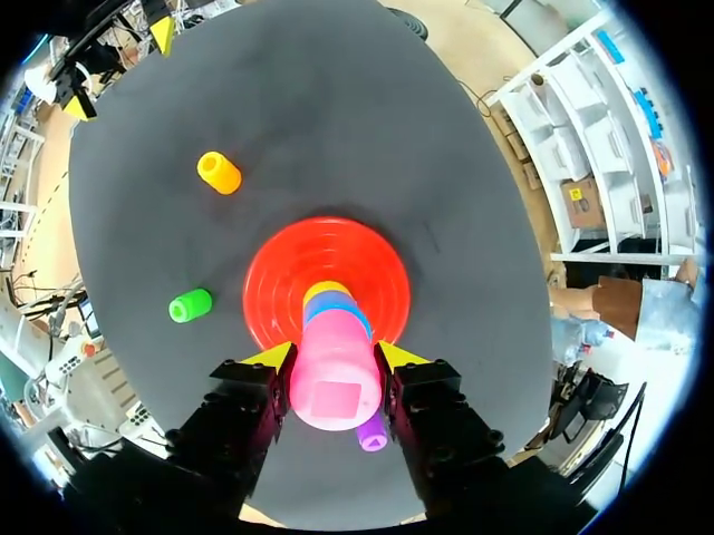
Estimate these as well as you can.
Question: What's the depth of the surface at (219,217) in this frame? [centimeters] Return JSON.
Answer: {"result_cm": 22.9}

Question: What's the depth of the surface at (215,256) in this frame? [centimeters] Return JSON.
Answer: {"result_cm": 22.9}

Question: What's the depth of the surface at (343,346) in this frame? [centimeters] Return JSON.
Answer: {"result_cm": 8.6}

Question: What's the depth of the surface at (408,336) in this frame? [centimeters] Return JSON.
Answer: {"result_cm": 25.3}

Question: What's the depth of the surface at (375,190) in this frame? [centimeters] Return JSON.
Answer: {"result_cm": 24.4}

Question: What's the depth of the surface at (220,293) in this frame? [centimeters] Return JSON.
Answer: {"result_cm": 23.1}

